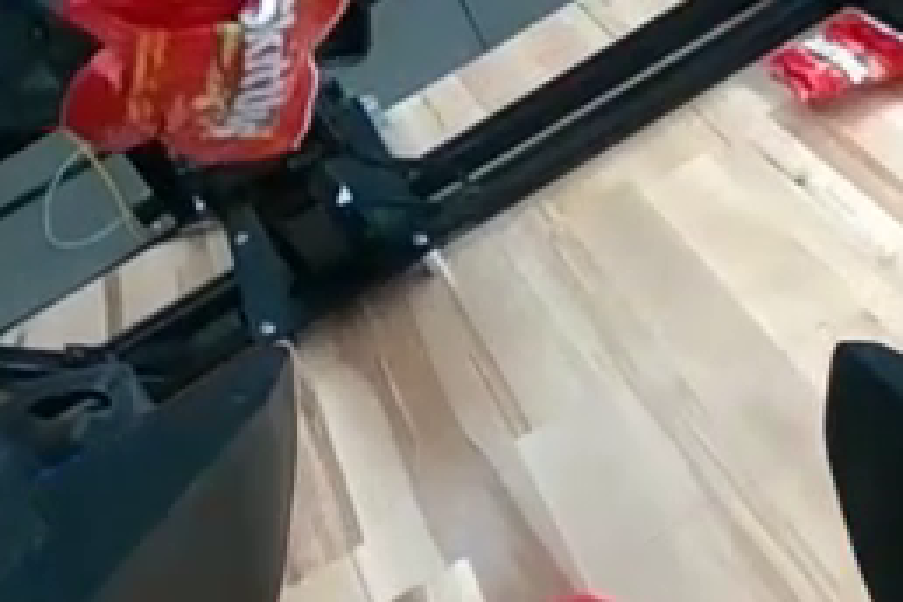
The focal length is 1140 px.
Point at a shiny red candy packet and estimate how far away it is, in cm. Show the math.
Location: (855, 54)
Endpoints: (774, 76), (897, 35)
Apparent size = √((897 − 774)² + (76 − 35)²) = 130 px
Real size ≈ 7.5 cm
Distance from the camera = focal length × real size / apparent size = 1140 × 7.5 / 130 = 65.8 cm
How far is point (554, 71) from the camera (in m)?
0.80
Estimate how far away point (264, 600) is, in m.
0.09
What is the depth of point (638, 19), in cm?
81.2
